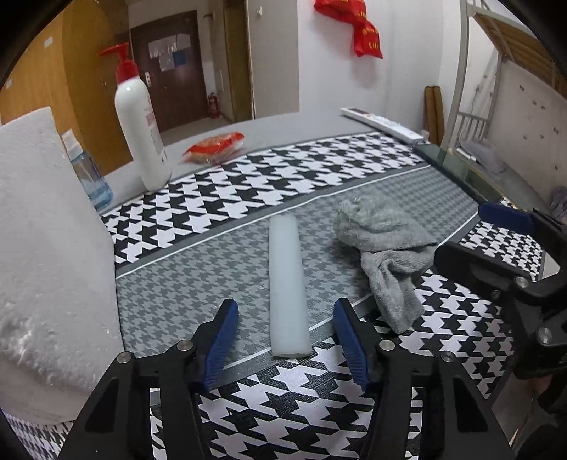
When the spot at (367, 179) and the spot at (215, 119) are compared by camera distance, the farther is the spot at (215, 119).
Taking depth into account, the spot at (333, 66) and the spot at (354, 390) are 1463 mm apart.
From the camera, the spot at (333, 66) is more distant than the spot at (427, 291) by 819 mm.
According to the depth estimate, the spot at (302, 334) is 113 mm from the camera.
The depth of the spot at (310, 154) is 268 mm.
